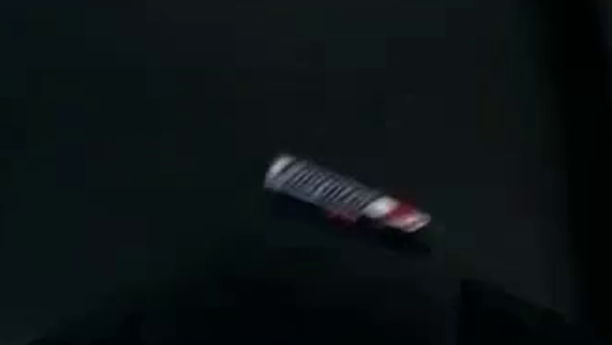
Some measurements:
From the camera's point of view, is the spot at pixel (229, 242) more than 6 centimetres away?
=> yes
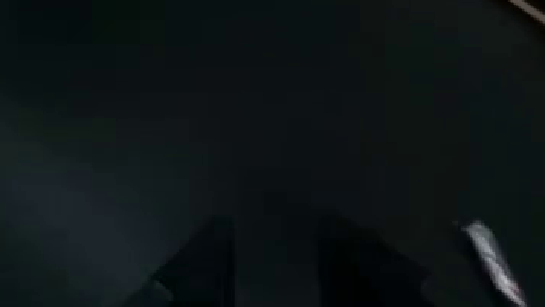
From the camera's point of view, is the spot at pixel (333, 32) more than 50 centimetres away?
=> no
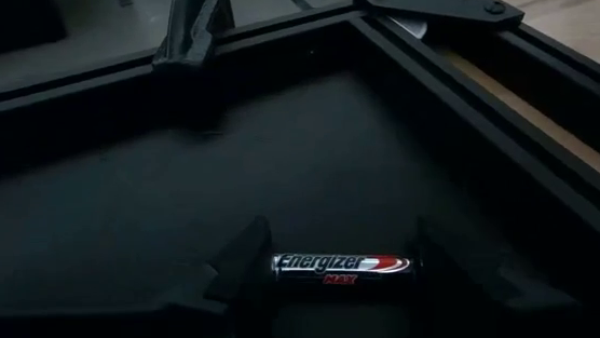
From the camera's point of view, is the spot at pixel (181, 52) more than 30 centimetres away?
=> no
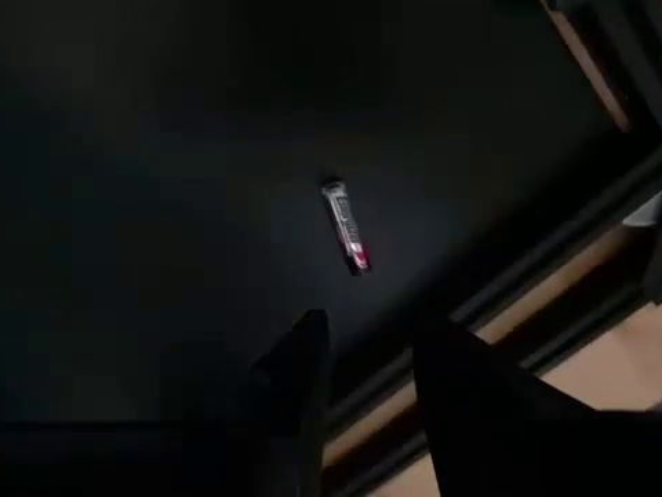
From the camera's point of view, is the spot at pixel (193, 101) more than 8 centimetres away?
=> yes
